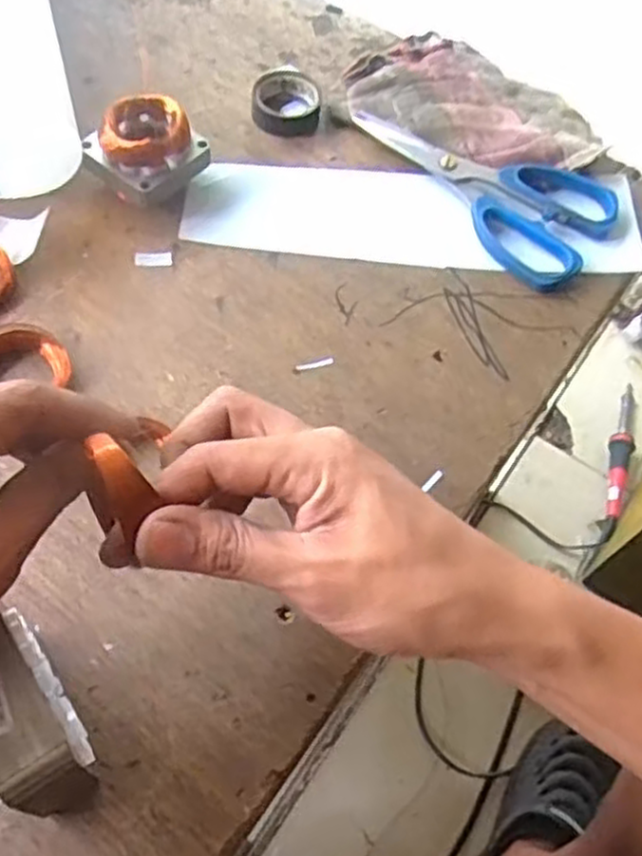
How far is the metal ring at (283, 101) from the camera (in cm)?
51.9
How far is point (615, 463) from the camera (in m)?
0.944
